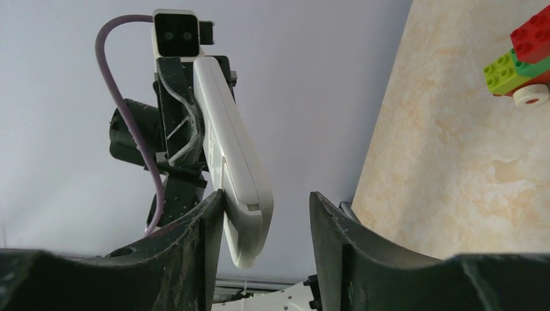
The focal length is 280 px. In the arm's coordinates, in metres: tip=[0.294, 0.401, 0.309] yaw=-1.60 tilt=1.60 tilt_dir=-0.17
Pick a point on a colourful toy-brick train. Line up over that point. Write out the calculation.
Colourful toy-brick train: pixel (518, 70)
Spot straight below the gripper: right of the picture
Gap right in the picture: about 0.054 m (as if seen from straight overhead; perspective puts the point's pixel left of the landing spot)
Gap up in the picture: about 0.164 m
Picture right, in the arm's axes = (cos(yaw), sin(yaw)) = (cos(-1.60), sin(-1.60)) = (-0.029, -1.000)
Picture up, in the arm's axes = (-sin(yaw), cos(yaw)) = (1.000, -0.029)
Move = gap right * picture right + gap up * picture up = 0.054 * (-0.029, -1.000) + 0.164 * (1.000, -0.029) = (0.162, -0.059) m
Goal = tip + move = (0.294, 0.401) + (0.162, -0.059) = (0.456, 0.342) m
Distance to move = sqrt(0.162^2 + (-0.059)^2) = 0.172 m
Already lined up (within 0.02 m)? 0.172 >= 0.02, so no
